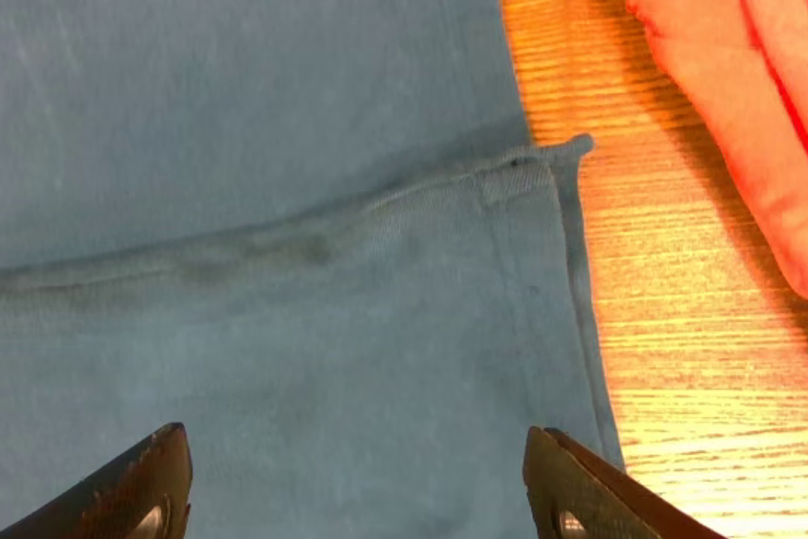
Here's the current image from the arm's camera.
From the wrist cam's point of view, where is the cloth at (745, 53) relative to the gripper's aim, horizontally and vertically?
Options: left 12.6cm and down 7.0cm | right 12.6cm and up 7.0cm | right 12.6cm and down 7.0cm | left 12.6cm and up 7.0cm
right 12.6cm and up 7.0cm
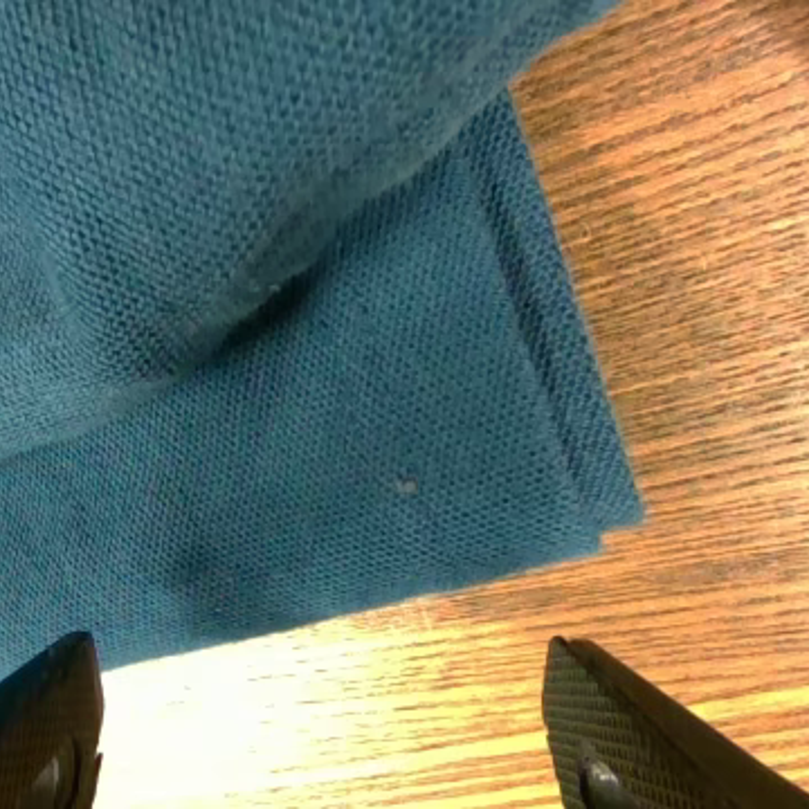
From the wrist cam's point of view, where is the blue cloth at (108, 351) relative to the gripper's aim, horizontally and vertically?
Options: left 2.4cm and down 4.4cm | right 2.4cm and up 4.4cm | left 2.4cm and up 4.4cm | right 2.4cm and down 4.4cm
left 2.4cm and up 4.4cm
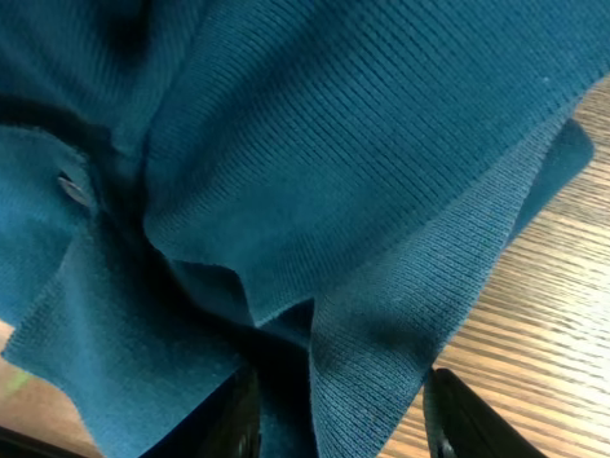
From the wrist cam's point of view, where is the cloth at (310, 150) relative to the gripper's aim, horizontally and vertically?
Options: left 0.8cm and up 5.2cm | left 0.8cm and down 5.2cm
left 0.8cm and up 5.2cm
